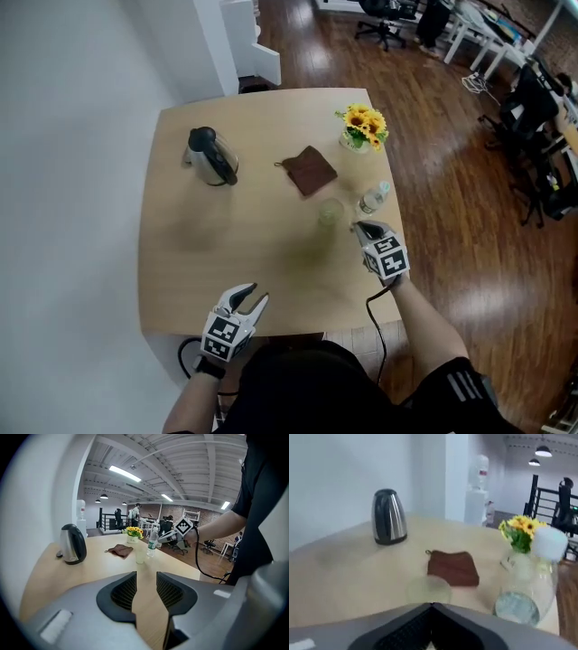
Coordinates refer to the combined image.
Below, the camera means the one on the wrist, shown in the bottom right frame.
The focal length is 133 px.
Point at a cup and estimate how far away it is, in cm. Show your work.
Pixel: (430, 589)
Opposite edges: (405, 589), (451, 588)
Apparent span = √((451 - 405)² + (589 - 588)²) = 46 px
Real span ≈ 8.2 cm
Depth = focal length · real span / apparent span = 133 · 8.2 / 46 = 23.7 cm
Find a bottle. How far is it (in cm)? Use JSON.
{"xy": [522, 583], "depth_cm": 12.4}
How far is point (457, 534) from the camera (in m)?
0.65
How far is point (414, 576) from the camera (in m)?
0.39
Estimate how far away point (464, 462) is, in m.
1.35
